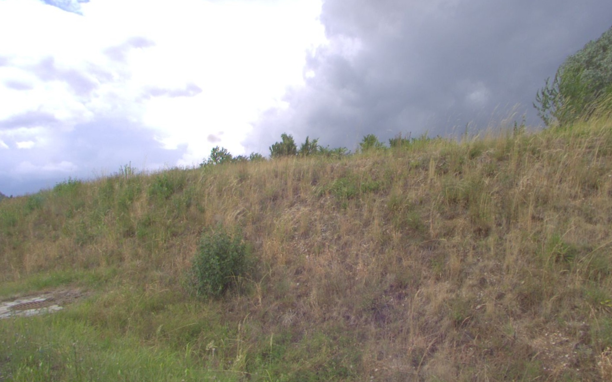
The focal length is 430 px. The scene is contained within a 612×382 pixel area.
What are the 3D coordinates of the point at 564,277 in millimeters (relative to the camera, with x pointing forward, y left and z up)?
(5266, -3288, -1060)

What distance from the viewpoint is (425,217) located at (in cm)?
747

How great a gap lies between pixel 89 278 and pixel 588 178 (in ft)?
31.8

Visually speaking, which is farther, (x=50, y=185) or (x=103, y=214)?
(x=50, y=185)

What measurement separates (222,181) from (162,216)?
5.86 ft

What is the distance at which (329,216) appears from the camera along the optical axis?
27.7 ft

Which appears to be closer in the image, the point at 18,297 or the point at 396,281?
the point at 396,281

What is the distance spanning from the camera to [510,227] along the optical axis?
21.2ft

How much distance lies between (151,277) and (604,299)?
25.5 ft

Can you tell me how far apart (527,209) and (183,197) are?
849 centimetres

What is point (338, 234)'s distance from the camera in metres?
7.88

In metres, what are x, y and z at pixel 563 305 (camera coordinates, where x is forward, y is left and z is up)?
(4.99, -3.12, -1.33)

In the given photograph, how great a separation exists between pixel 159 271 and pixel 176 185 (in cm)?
474

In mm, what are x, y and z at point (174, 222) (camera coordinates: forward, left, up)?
(11006, 3358, -786)

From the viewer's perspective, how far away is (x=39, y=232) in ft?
47.3

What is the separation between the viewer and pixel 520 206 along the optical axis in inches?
259

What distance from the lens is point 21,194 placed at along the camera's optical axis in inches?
972

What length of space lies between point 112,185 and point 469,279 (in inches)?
517

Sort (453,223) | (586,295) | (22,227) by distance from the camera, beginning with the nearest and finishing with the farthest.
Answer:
(586,295), (453,223), (22,227)

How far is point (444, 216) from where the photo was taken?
7290mm

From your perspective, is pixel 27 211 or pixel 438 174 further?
pixel 27 211

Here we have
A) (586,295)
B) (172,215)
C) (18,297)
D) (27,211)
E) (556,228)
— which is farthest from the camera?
(27,211)

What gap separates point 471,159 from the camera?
8515mm
